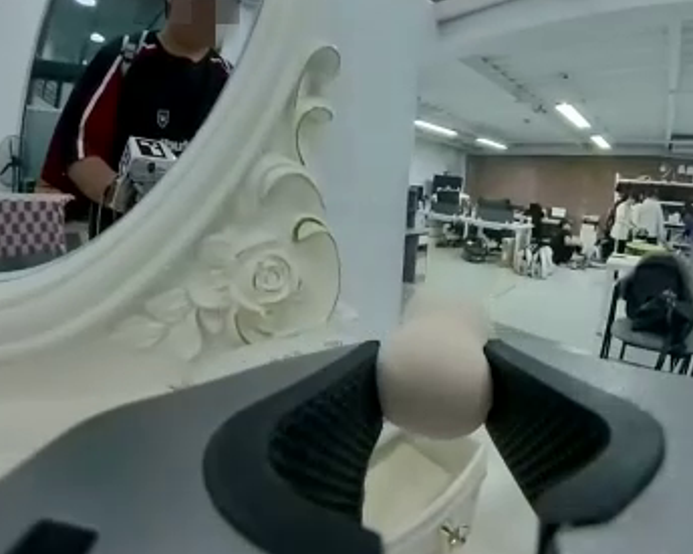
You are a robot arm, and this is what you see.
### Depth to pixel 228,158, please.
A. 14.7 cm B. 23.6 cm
B. 23.6 cm

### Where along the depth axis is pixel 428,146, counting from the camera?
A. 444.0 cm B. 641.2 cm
A. 444.0 cm

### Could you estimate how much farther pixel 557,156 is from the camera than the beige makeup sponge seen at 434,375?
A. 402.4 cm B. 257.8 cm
A. 402.4 cm

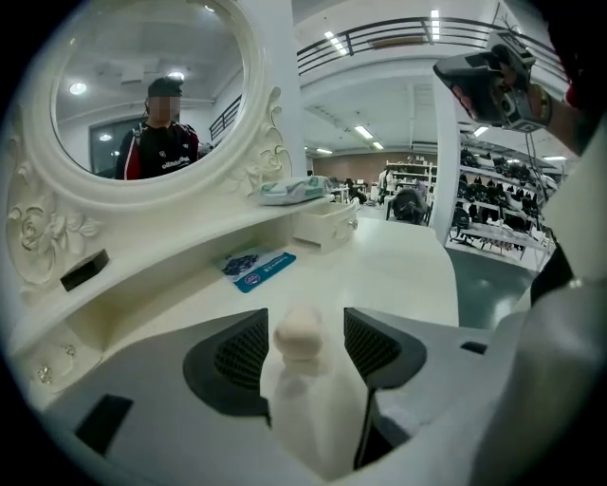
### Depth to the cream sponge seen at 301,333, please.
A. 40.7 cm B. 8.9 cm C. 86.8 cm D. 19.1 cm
B. 8.9 cm

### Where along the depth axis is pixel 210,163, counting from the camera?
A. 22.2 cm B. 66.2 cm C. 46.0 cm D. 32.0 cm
A. 22.2 cm

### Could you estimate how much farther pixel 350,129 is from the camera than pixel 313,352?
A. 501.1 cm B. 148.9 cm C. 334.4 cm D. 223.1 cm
C. 334.4 cm

